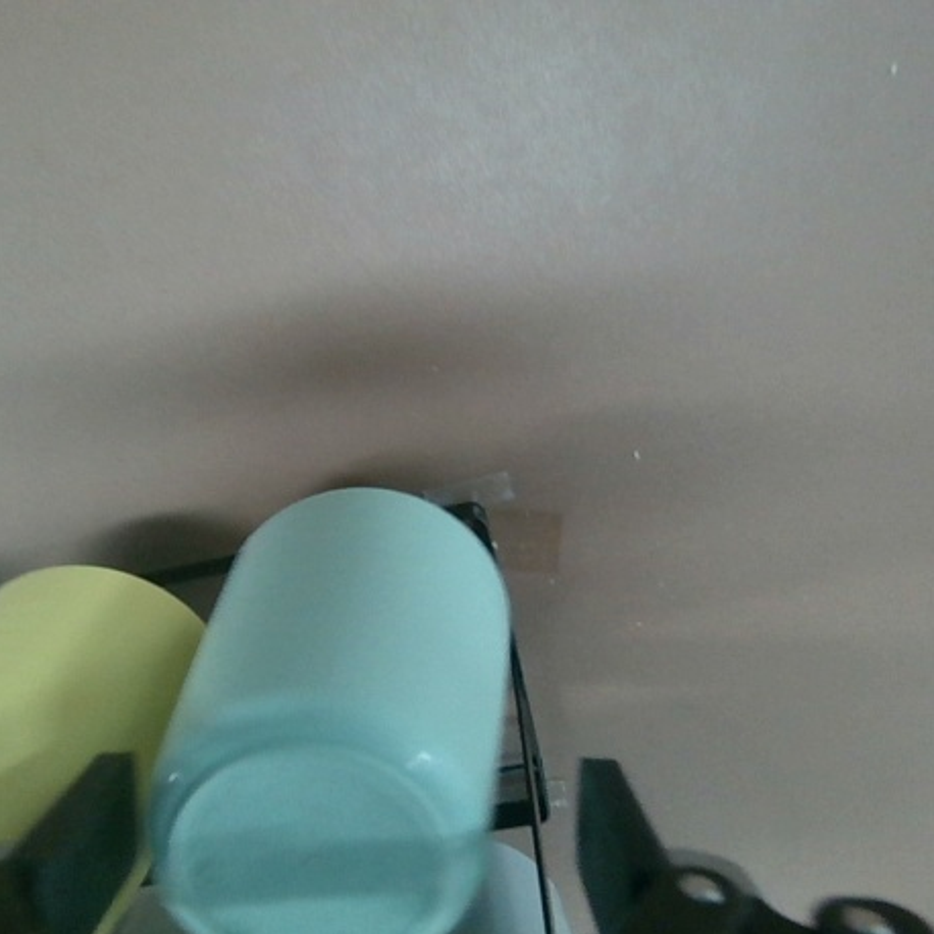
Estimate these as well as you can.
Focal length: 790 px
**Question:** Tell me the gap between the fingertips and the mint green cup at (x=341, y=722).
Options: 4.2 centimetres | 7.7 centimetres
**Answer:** 4.2 centimetres

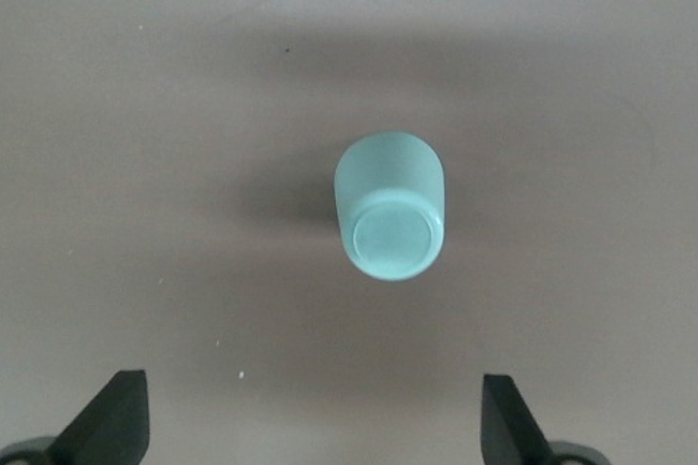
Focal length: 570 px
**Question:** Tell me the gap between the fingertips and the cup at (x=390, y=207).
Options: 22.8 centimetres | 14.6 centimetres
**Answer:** 14.6 centimetres

